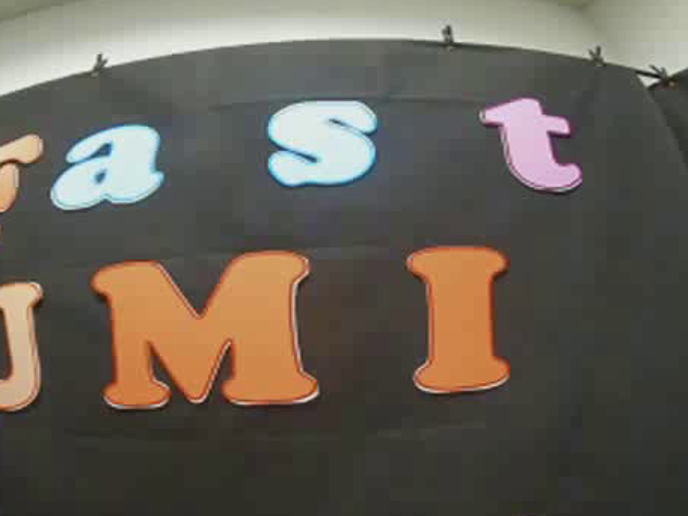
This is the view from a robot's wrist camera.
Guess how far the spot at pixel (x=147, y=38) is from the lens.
100.2 centimetres
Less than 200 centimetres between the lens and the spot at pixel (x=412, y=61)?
yep
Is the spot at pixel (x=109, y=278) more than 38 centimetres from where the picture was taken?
yep
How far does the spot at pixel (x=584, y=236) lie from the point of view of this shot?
83.3 centimetres
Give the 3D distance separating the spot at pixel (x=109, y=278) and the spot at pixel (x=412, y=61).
72.8 centimetres
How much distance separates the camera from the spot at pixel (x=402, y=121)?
87.4 centimetres
